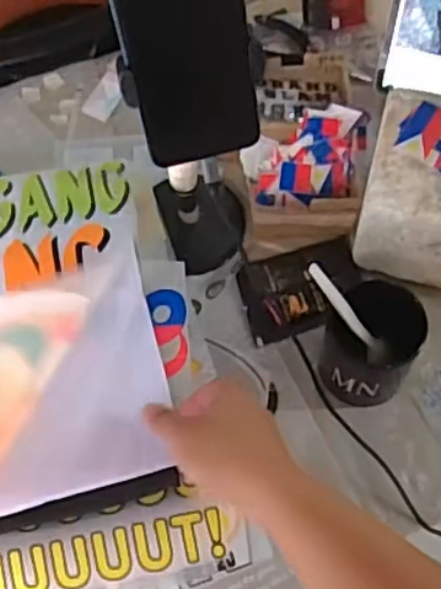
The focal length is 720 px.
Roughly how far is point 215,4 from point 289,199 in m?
0.298

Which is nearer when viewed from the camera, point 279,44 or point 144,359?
point 144,359

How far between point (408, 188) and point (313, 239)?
138 mm

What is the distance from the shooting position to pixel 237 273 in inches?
27.70

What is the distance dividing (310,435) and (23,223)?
1.032ft

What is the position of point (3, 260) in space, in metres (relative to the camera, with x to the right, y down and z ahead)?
(-0.183, -0.028, 0.624)

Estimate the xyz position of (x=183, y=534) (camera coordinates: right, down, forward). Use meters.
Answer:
(-0.028, 0.186, 0.550)

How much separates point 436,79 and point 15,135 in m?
0.439

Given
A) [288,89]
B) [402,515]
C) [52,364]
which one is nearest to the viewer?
[52,364]

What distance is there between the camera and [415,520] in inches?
23.33

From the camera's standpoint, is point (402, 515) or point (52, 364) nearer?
point (52, 364)

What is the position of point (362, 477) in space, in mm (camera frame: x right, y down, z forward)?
(125, 160, 612)

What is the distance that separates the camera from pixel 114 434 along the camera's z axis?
56.5cm

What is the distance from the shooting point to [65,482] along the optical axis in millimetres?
558

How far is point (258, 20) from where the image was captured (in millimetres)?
847

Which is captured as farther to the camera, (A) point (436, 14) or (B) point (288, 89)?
(B) point (288, 89)

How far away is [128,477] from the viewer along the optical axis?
1.827 ft

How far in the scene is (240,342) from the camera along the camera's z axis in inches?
26.59

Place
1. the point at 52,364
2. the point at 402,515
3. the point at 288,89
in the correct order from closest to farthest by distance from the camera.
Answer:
the point at 52,364 → the point at 402,515 → the point at 288,89

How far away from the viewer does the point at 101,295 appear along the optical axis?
601 mm

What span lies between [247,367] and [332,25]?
42.3cm

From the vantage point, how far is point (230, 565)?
0.582m

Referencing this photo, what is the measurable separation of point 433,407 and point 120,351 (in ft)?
0.936
